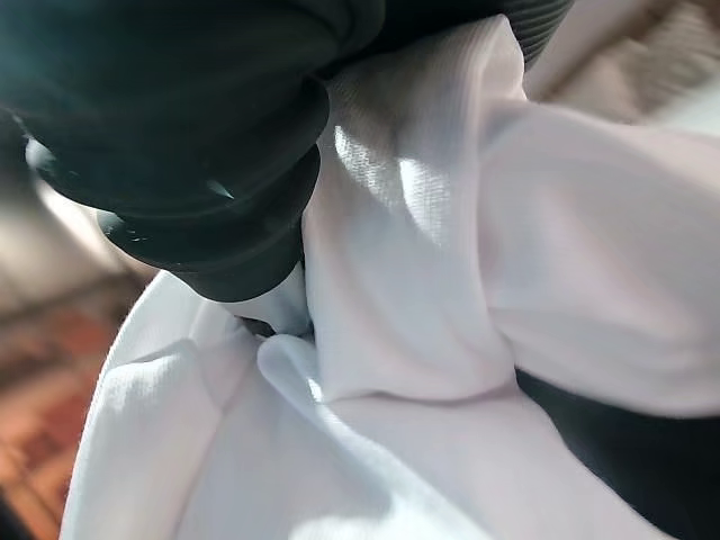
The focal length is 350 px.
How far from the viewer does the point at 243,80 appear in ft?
0.172

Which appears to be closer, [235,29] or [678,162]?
[235,29]

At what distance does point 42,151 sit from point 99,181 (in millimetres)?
10

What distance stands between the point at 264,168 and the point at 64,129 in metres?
0.031

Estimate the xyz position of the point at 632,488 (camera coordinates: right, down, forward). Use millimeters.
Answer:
(77, 54, 95)

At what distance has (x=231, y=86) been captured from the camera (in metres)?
0.052

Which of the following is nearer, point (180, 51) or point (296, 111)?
point (180, 51)

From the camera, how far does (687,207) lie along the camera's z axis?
0.085 metres

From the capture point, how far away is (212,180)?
66 mm

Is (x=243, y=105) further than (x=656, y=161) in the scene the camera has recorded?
No

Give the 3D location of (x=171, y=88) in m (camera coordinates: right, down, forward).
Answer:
(-0.025, -0.028, 0.050)

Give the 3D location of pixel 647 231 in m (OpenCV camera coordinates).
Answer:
(0.074, -0.014, 0.088)

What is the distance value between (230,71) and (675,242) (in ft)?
0.351

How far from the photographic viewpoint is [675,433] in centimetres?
9.6

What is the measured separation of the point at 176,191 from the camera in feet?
0.216

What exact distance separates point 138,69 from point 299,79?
2.5 centimetres

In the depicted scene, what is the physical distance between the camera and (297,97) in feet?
0.219

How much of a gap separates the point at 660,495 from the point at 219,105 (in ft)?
0.512

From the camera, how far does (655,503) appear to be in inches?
3.87

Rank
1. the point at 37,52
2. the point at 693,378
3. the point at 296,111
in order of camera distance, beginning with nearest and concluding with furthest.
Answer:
the point at 37,52 < the point at 296,111 < the point at 693,378

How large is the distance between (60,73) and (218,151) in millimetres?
23

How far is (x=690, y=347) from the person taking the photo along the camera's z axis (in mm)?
91

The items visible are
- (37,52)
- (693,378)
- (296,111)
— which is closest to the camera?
(37,52)
